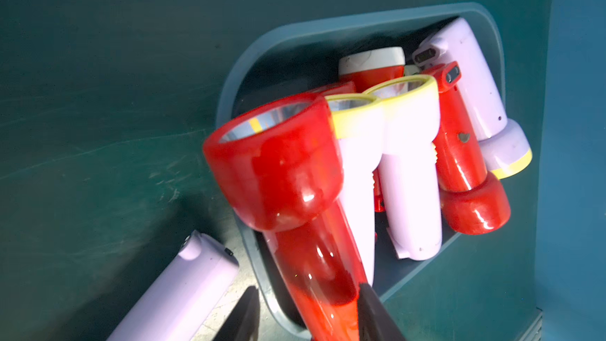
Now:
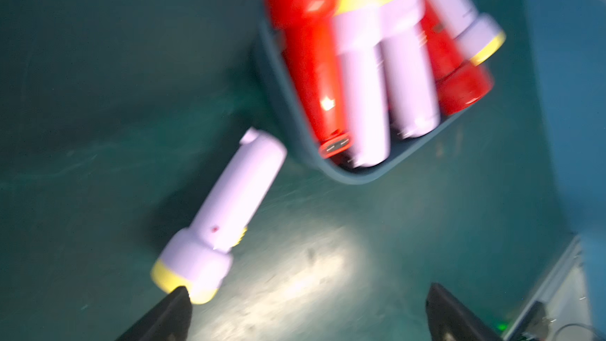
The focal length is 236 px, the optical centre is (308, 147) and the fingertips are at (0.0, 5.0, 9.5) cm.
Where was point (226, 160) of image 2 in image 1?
[154, 274]
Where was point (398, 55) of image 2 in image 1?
[403, 175]
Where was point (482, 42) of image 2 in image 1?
[511, 157]
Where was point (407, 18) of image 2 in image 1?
[422, 135]
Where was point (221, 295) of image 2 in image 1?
out of view
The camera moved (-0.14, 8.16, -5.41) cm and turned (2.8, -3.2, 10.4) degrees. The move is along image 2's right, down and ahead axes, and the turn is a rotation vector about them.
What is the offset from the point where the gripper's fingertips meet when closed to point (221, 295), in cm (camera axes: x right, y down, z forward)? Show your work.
In image 1: out of view, so can't triangulate
Estimated depth ~ 20.1 cm
Right of the camera ~ -7.4 cm
Down from the camera ~ 11.8 cm
Offset = (right, down, depth) - fingertips = (-7.4, 11.8, 20.1) - (0.0, 5.0, 9.5) = (-7.4, 6.8, 10.6) cm
Is that point where the fingertips would close? no
